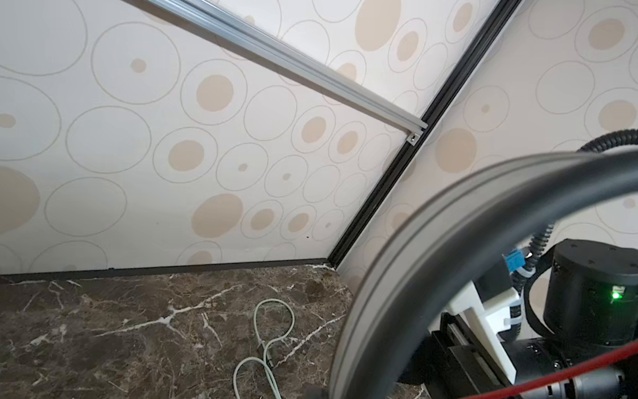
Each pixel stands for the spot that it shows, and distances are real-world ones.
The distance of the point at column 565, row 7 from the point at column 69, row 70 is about 90.8 cm.
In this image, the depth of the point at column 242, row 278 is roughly 76.3 cm.
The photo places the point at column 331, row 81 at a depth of 63.4 cm.
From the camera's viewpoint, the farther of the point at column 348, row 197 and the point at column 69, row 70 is the point at column 348, row 197.
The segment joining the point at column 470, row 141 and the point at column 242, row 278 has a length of 60.6 cm.
